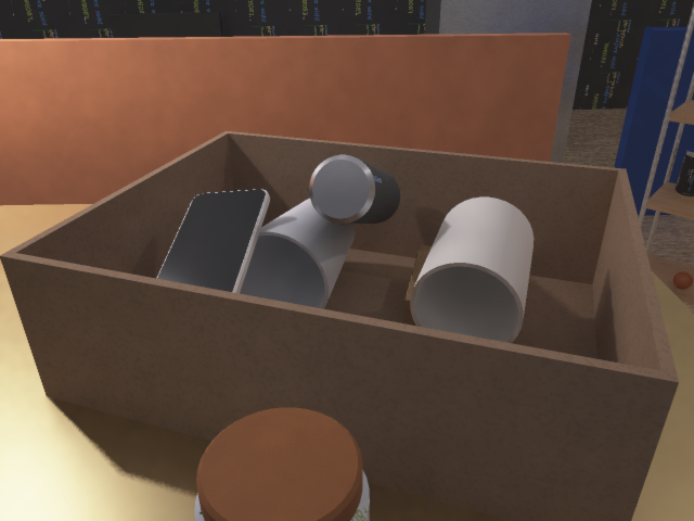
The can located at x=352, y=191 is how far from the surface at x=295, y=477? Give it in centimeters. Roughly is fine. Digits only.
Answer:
25
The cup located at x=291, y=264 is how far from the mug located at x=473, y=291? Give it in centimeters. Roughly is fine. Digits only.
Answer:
18
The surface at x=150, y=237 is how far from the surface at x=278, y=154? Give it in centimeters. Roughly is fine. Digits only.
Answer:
17
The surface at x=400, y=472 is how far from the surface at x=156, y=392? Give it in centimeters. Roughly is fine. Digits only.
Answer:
17
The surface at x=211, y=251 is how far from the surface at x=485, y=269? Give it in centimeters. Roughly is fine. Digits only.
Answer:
21
